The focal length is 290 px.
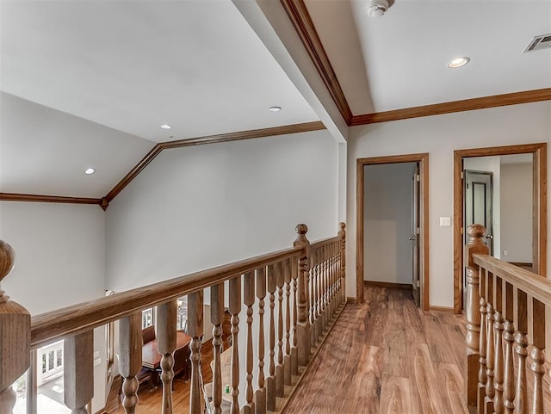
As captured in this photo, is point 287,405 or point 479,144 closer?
point 287,405

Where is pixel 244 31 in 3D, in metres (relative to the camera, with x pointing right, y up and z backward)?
(-0.22, 1.26, -2.08)

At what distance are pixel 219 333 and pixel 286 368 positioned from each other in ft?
3.17

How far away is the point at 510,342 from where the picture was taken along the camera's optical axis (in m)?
1.10

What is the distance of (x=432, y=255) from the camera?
3488 millimetres

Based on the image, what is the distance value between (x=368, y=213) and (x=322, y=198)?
55.4 inches

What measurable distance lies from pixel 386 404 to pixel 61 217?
589cm

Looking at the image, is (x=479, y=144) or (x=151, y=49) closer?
(x=151, y=49)

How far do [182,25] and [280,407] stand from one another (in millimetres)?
2547

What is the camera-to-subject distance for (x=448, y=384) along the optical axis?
188cm

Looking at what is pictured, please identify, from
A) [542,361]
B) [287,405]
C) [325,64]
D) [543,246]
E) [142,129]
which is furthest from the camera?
[142,129]

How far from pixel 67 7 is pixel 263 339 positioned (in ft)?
7.85

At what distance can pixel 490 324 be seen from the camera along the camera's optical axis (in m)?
1.34

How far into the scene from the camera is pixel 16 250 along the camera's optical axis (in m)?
4.70

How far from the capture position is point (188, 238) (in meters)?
5.08

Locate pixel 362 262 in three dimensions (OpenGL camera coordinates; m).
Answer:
(1.14, -0.73, -3.80)

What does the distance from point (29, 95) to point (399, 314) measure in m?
4.78

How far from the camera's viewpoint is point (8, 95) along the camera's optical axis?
10.2 feet

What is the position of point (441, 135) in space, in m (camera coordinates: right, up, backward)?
(1.97, 0.85, -3.46)

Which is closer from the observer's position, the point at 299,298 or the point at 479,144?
the point at 299,298

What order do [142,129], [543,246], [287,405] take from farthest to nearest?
[142,129] > [543,246] > [287,405]

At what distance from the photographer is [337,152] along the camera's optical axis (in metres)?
3.97

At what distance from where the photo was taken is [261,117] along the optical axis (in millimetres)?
3898
